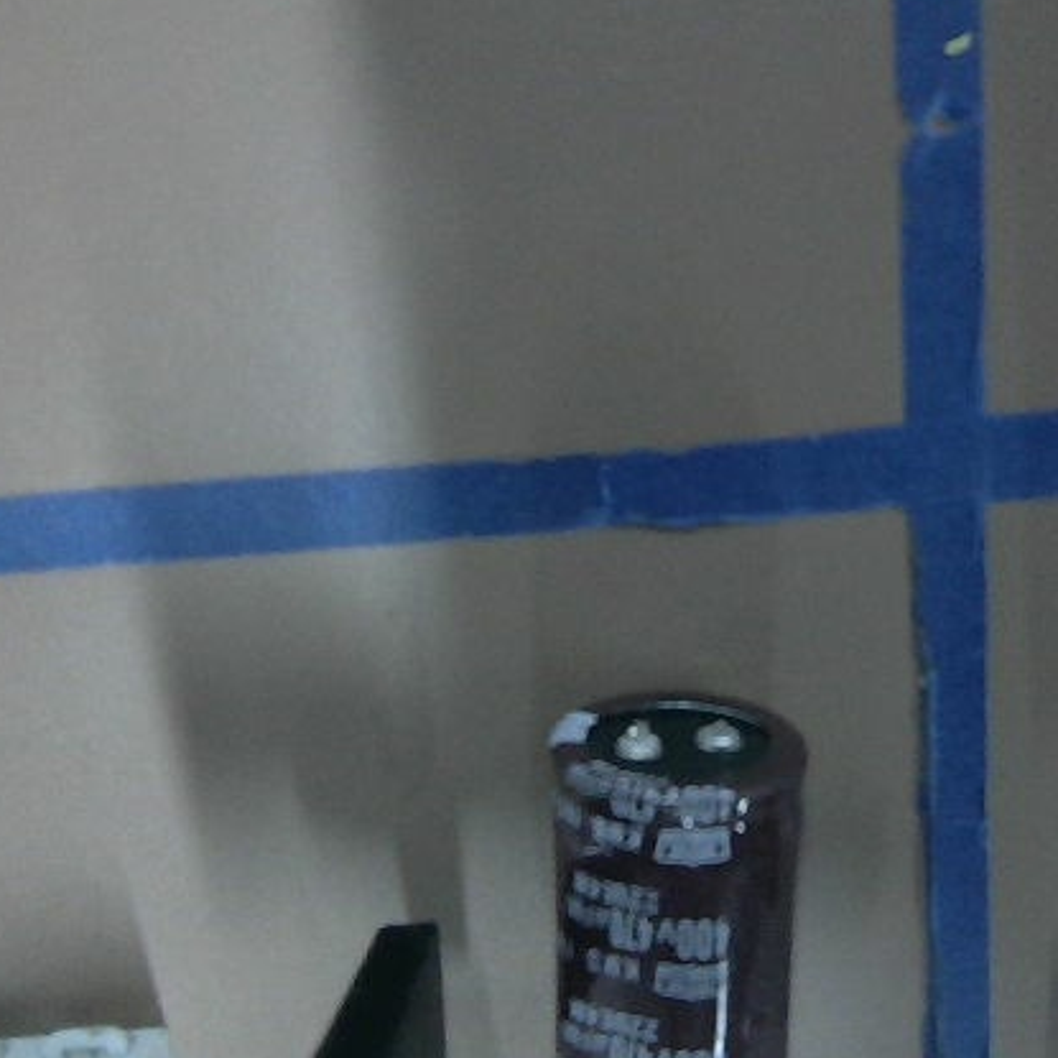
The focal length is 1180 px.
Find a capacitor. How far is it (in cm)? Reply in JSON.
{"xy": [676, 786], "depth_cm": 12.9}
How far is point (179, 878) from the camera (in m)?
0.158
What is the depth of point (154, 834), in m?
0.157
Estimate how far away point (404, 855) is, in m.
0.158
